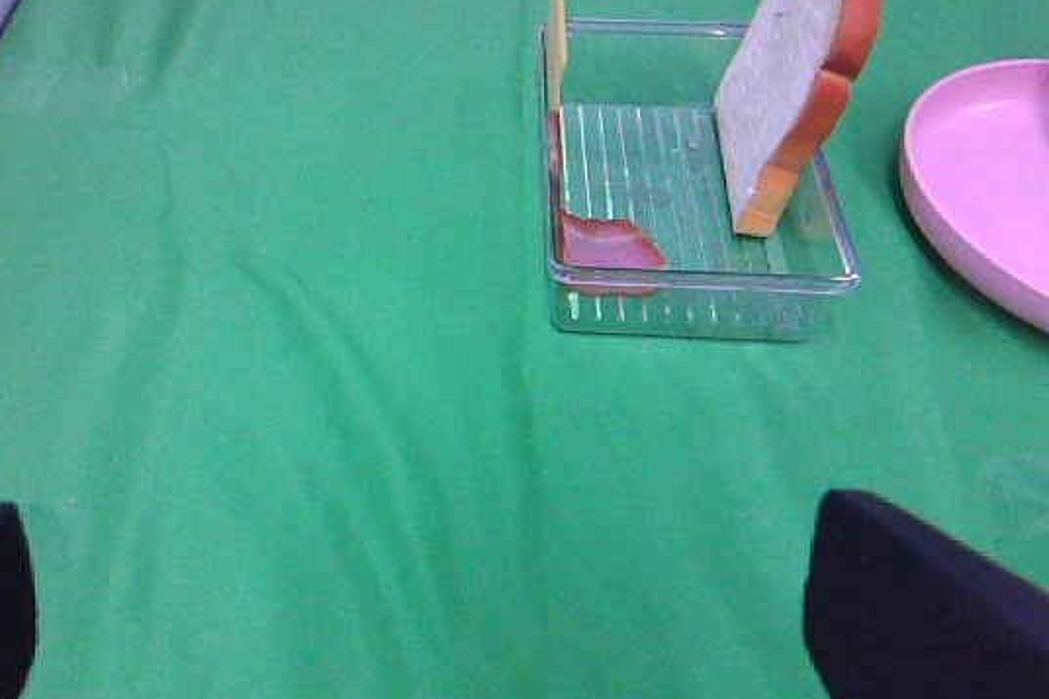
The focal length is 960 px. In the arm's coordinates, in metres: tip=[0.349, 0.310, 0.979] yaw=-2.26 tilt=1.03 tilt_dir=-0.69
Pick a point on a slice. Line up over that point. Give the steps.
Slice: at (781, 98)
Where the gripper would land: below the picture
Gap right in the picture ≈ 0.174 m
Gap up in the picture ≈ 0.313 m
Picture right, in the arm's axes = (cos(yaw), sin(yaw)) = (cos(-2.26), sin(-2.26)) = (-0.636, -0.772)
Picture up, in the arm's axes = (-sin(yaw), cos(yaw)) = (0.772, -0.636)
Move = gap right × picture right + gap up × picture up = 0.174 × (-0.636, -0.772) + 0.313 × (0.772, -0.636) = (0.131, -0.333) m
New position = tip + move = (0.349, 0.310) + (0.131, -0.333) = (0.480, -0.023) m
Distance to move = √(0.131² + (-0.333)²) = 0.358 m
Lined up already (within 0.02 m)? 0.358 ≥ 0.02, so no
